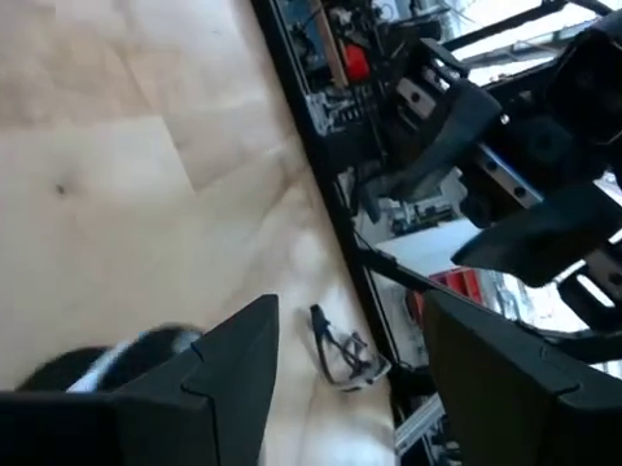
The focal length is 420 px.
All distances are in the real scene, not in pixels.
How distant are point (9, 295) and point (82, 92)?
0.236 ft

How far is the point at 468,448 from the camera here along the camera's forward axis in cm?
8.2

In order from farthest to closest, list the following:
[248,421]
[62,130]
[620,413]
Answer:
[62,130], [248,421], [620,413]

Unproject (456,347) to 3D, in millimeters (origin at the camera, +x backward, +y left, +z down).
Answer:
(-84, -29, 23)

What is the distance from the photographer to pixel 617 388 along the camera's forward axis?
57 millimetres

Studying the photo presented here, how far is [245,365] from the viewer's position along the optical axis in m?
0.07

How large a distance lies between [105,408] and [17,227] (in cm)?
8.4

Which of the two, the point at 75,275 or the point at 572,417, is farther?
the point at 75,275

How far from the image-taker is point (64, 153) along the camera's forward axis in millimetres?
118

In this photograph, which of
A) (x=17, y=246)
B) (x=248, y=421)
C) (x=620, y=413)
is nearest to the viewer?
(x=620, y=413)

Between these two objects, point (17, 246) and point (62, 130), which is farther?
point (62, 130)

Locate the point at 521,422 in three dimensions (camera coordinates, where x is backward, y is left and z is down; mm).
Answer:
(-63, -32, 29)

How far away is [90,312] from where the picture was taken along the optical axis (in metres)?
0.11

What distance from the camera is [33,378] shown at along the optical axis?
92 millimetres

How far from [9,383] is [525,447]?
0.326ft

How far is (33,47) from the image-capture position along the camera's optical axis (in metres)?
0.12

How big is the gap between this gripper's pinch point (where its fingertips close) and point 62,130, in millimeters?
96

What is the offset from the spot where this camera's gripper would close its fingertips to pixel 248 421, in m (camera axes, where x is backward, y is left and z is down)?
(0.035, 0.020, 0.014)

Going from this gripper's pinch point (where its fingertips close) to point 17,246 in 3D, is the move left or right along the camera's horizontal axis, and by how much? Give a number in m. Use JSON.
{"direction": "left", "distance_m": 0.078}

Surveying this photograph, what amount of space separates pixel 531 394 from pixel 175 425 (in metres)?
0.05

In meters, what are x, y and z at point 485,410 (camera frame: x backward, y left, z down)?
(-0.073, -0.031, 0.031)

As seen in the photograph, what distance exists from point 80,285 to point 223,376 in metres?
0.07

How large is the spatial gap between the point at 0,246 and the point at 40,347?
0.082 ft

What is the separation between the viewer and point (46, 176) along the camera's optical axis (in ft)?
0.36

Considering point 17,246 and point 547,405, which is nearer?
point 547,405

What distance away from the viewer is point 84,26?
0.471ft
